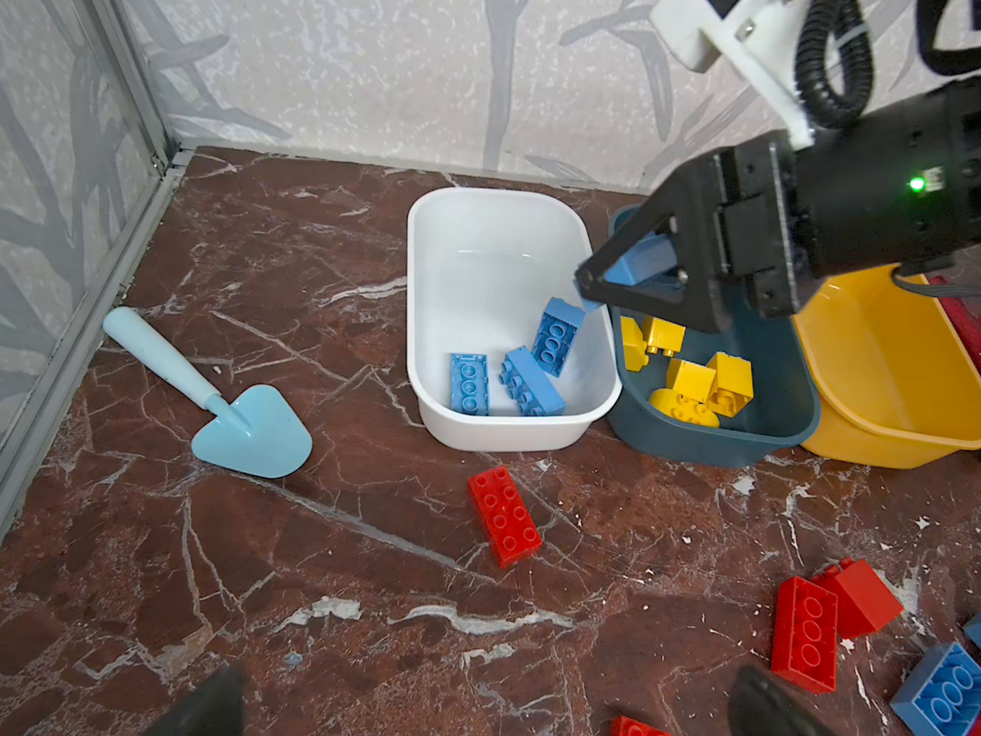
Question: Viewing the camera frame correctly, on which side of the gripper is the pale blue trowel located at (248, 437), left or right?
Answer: left

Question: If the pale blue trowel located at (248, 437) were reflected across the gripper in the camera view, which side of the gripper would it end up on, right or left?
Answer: right

